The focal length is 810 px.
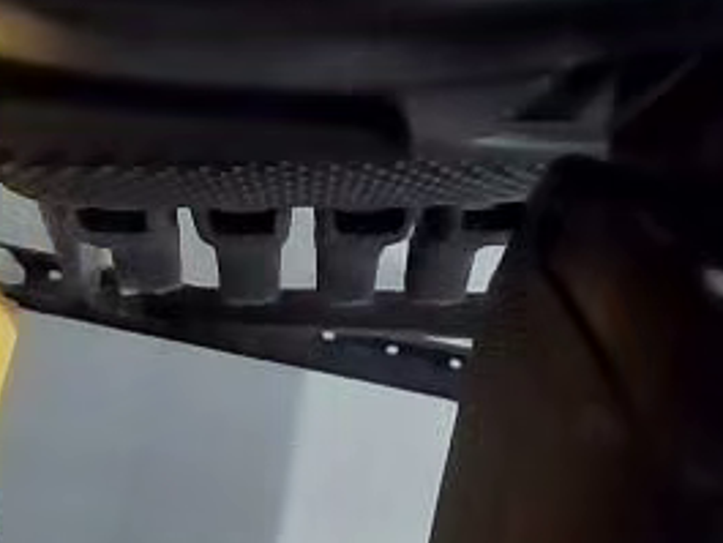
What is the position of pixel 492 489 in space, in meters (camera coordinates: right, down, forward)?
(0.010, 0.017, 0.063)

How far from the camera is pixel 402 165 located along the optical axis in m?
0.069

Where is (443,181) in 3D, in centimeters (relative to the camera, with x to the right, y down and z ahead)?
(0.7, -0.8, 7.5)

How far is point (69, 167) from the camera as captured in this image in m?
0.070

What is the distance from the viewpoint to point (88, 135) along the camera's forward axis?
61mm

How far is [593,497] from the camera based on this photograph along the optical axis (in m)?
0.055

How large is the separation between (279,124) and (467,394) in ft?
0.089

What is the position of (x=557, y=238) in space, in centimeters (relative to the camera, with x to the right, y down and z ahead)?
(1.4, -0.2, 6.0)

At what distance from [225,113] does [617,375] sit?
0.031 metres

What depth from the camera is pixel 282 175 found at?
0.239 feet

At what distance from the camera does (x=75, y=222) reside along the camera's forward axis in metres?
0.106

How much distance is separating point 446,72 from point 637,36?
0.011 meters

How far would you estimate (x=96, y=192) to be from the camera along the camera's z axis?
8.0 cm

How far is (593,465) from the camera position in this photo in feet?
0.180

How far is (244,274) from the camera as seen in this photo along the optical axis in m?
0.135

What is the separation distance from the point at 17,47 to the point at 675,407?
4.5cm

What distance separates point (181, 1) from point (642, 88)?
3.0 cm
